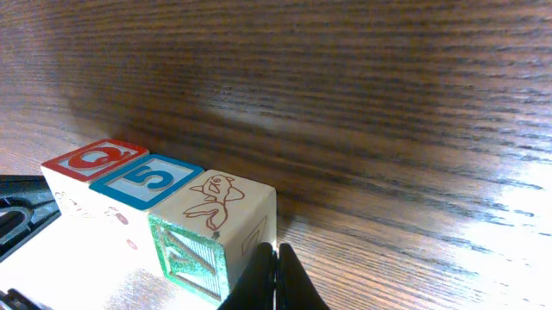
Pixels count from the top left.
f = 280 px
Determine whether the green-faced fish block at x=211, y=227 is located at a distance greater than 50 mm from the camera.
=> Yes
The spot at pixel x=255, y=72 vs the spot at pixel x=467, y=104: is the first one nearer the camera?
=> No
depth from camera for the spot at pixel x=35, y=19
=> 123 mm
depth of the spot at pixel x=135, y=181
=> 101 mm
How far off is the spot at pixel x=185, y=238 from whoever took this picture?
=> 81 mm
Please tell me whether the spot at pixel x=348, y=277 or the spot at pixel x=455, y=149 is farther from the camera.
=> The spot at pixel x=348, y=277
